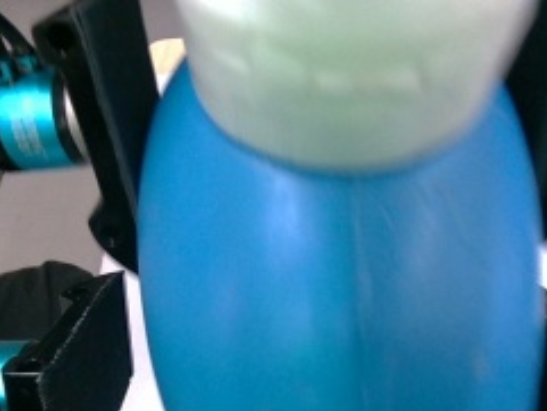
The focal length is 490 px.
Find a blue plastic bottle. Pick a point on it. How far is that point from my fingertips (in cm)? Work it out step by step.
Where the fingertips would meet: at (283, 310), depth ≈ 11.2 cm
Blue plastic bottle: at (343, 298), depth ≈ 5.1 cm
Ahead = object depth − fingertip depth = 5.1 − 11.2 = -6.1 cm
Right of the fingertips ≈ 0.1 cm
Down from the fingertips ≈ -0.6 cm
Total distance = √(ahead² + right² + down²) = √((-6.1)² + 0.1² + (-0.6)²) = 6.1 cm
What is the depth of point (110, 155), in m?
0.08
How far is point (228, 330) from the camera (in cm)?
5.3
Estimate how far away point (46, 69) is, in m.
0.08
